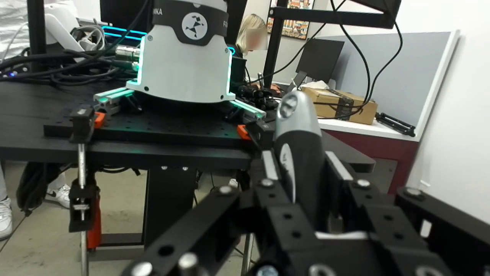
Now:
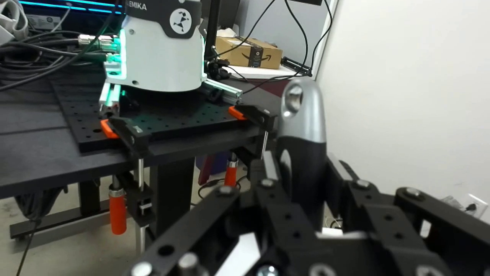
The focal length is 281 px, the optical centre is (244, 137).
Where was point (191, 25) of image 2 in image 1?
[207, 31]
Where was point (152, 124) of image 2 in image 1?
[135, 125]
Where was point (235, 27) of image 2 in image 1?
[331, 82]
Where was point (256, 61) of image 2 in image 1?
[345, 114]
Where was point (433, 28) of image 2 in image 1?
out of view
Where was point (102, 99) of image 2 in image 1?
[99, 95]
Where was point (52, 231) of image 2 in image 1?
[114, 247]
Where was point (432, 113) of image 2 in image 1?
out of view
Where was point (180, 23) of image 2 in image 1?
[192, 28]
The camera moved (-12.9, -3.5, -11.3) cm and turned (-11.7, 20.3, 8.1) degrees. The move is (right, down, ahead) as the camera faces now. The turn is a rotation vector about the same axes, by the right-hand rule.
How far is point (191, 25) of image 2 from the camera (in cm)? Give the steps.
In image 1: (207, 31)
Lens distortion: small
Corrected for the turn = (207, 31) rotated by (11.7, -20.3, -8.1) degrees = (60, -47)
Disparity in x = 60 - 191 = -131 px
Pixels from centre = 60 - 244 = -184 px
Depth = (focal length * move right - pixels from centre * move ahead) / disparity = (281 * (-12.9) - (-184) * (-11.3)) / (-131) = (-3624.9 - 2079.2) / (-131) = -5704.1 / (-131) = 43.5 cm
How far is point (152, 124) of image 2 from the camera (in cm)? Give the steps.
In image 1: (135, 125)
Lens distortion: small
Corrected for the turn = (135, 125) rotated by (11.7, -20.3, -8.1) degrees = (-16, 84)
Disparity in x = -16 - 152 = -168 px
Pixels from centre = -16 - 244 = -260 px
Depth = (focal length * move right - pixels from centre * move ahead) / disparity = (281 * (-12.9) - (-260) * (-11.3)) / (-168) = (-3624.9 - 2938) / (-168) = -6562.9 / (-168) = 39.1 cm
